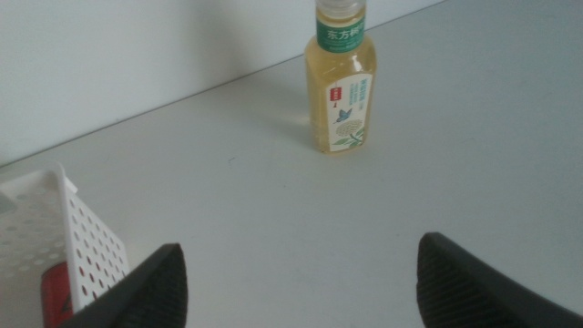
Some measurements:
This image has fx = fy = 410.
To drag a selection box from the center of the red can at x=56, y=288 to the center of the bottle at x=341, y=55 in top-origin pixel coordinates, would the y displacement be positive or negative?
Negative.
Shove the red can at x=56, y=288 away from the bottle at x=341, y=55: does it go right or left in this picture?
Left.
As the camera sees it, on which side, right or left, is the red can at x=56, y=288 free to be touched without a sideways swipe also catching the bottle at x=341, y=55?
Left.
